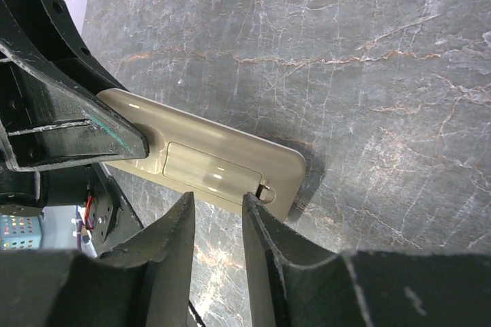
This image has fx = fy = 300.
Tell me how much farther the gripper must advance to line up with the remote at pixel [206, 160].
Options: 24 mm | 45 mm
24 mm

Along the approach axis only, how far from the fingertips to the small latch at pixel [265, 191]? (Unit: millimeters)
11 mm.

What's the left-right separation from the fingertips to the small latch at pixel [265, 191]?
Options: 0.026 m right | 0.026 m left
0.026 m right

